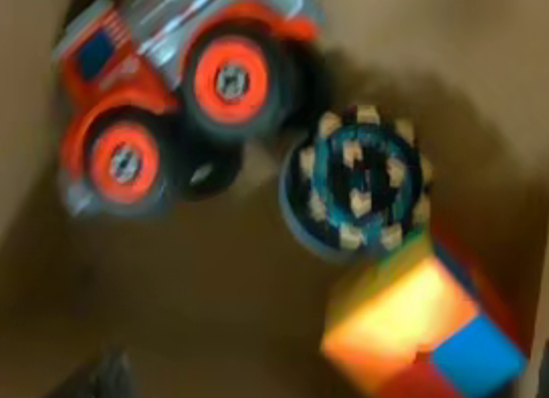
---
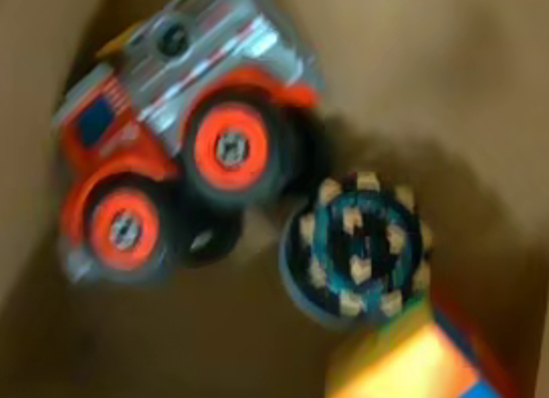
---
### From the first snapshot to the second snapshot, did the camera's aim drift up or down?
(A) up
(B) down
(A)

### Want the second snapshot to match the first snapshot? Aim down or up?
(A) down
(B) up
(A)

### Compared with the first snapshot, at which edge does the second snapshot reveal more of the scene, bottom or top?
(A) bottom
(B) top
(B)

